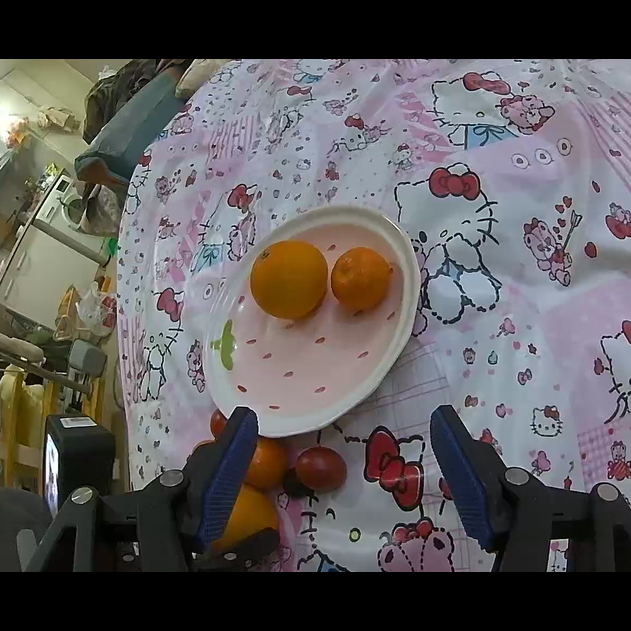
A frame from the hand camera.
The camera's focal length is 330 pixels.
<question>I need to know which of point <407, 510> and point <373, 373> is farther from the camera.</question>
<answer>Point <373, 373>, I'd say.</answer>
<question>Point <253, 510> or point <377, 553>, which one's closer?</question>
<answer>point <377, 553></answer>
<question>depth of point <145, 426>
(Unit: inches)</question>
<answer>It's about 12.2 inches away.</answer>
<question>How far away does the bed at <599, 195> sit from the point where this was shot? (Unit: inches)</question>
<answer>Its depth is about 6.2 inches.</answer>
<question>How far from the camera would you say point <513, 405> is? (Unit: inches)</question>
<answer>Looks like 5.9 inches.</answer>
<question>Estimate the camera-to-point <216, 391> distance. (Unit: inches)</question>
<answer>10.2 inches from the camera.</answer>
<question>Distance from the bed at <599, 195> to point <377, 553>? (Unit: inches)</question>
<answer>10.9 inches</answer>
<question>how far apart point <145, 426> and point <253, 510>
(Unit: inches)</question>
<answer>Roughly 7.2 inches in a straight line.</answer>
